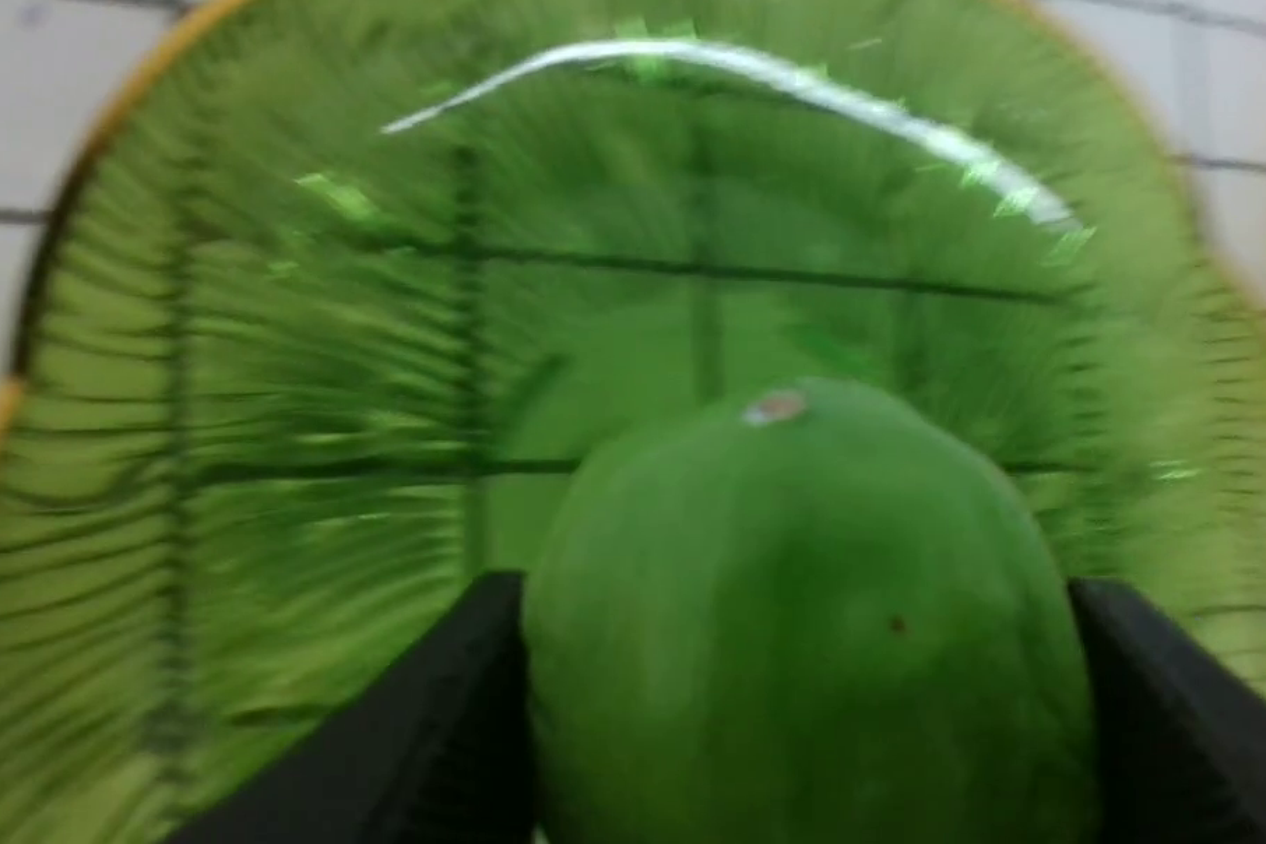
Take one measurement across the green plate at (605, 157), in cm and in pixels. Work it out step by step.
Actual span ≈ 22.2 cm
Opposite edges: (6, 390), (1215, 267)
Span in pixels = √((1215 - 6)² + (390 - 267)²) = 1215 px
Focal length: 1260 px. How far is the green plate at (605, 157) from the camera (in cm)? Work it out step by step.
Depth = focal length · actual span / span in pixels = 1260 · 22.2 / 1215 = 23.0 cm
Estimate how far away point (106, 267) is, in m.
0.177
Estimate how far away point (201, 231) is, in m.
0.194
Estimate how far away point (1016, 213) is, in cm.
27.5
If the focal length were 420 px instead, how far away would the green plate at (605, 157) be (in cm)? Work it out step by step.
Depth = focal length · actual span / span in pixels = 420 · 22.2 / 1215 = 7.7 cm
